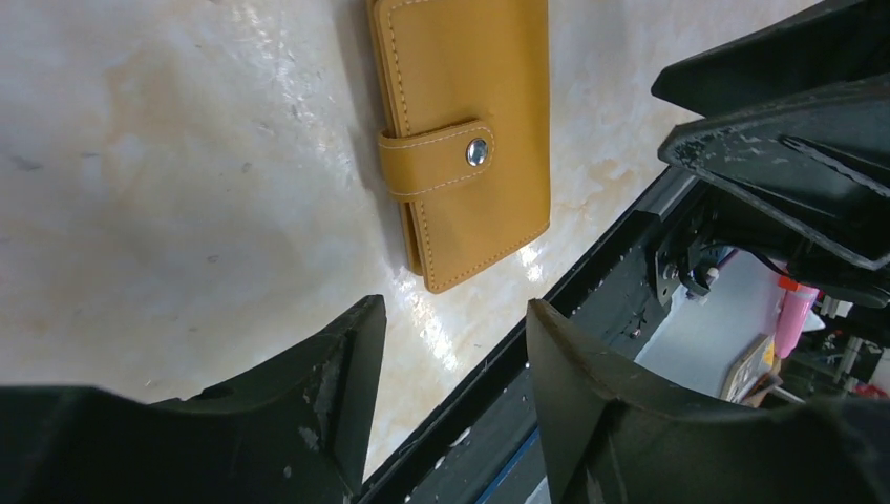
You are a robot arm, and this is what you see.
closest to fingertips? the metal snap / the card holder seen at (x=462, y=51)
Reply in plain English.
Of the metal snap and the card holder, the manipulator's fingertips sit nearer to the metal snap.
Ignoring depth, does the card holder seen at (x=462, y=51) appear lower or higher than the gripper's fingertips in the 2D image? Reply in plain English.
In the 2D image, the card holder seen at (x=462, y=51) appears higher than the gripper's fingertips.
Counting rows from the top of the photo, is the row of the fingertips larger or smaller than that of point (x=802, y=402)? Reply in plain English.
The row number is smaller for the fingertips.
